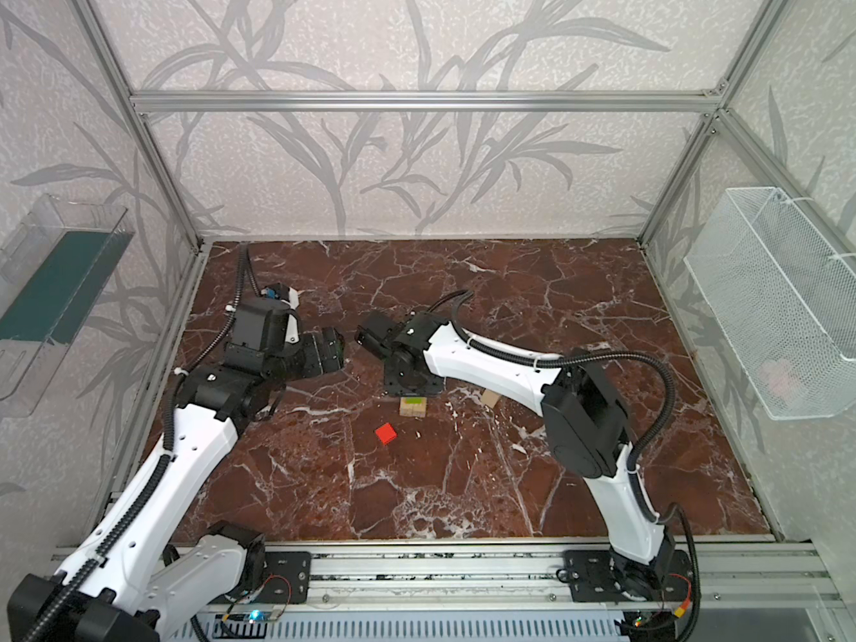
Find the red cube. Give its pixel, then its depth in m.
(386, 432), 0.903 m
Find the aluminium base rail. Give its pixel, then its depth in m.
(447, 574), 0.766 m
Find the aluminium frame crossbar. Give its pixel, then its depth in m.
(142, 102), 0.955 m
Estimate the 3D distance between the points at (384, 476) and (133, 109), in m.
0.873
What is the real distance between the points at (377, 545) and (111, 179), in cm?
85.3
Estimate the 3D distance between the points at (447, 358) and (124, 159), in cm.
81.3
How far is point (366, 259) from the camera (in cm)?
119.9
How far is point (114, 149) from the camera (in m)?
0.951
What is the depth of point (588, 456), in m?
0.527
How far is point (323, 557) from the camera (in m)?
0.786
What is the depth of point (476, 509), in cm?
82.4
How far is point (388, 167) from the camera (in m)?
1.121
